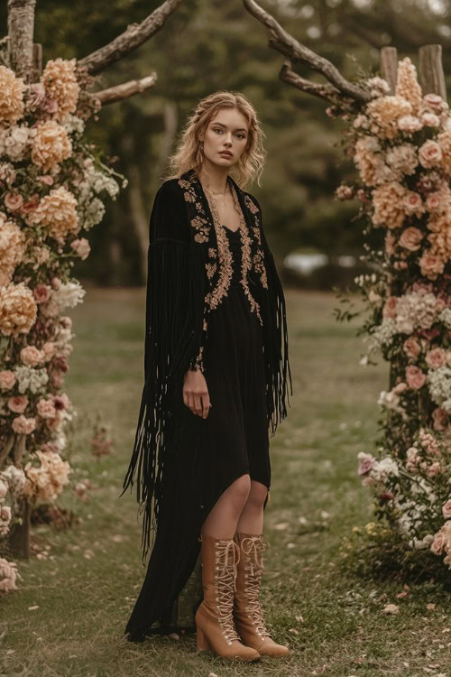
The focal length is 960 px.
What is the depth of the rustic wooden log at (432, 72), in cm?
516.8
